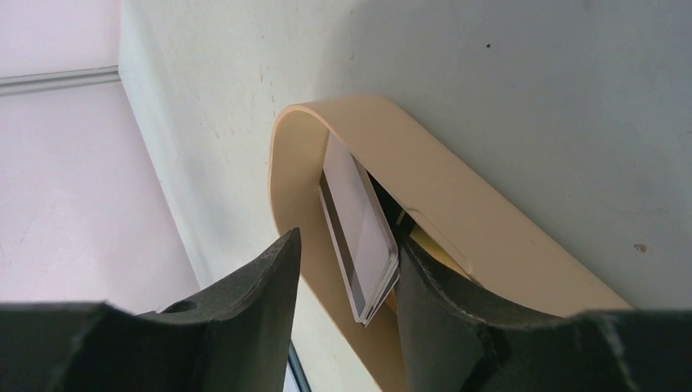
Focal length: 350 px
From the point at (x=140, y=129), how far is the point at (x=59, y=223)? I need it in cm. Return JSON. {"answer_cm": 28.2}
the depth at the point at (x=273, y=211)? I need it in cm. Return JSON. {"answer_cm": 19.8}
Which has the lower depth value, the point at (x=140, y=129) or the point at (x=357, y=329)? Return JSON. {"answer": "point at (x=357, y=329)"}
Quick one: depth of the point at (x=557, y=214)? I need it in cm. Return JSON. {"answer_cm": 11.7}
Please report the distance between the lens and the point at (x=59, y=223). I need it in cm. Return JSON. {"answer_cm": 80.5}
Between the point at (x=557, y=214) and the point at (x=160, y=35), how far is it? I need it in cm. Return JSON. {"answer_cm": 48.5}
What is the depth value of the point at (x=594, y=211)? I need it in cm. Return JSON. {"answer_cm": 10.8}
